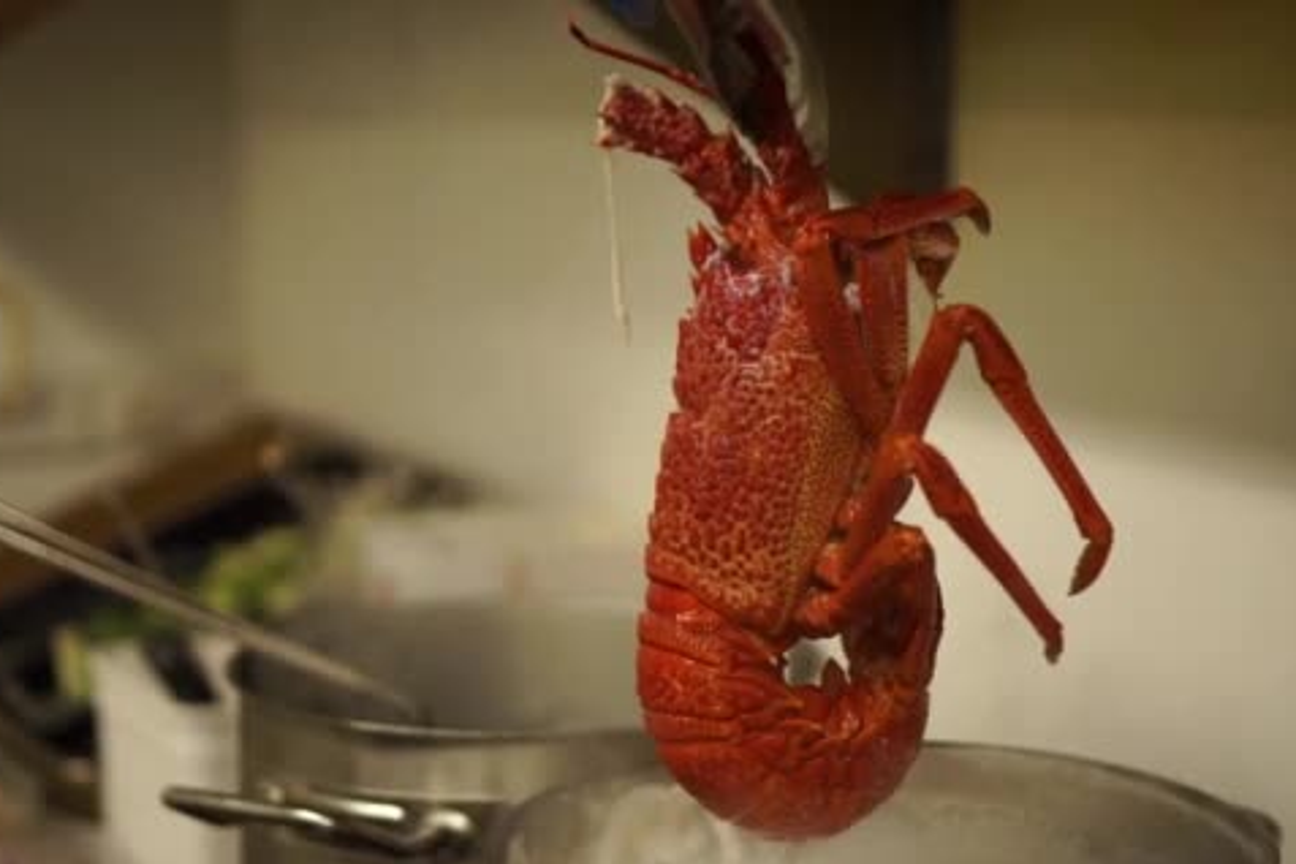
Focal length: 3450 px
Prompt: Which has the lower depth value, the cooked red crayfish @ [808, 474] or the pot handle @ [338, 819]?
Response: cooked red crayfish

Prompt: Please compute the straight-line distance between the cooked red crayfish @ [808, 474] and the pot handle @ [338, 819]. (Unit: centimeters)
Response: 29.5

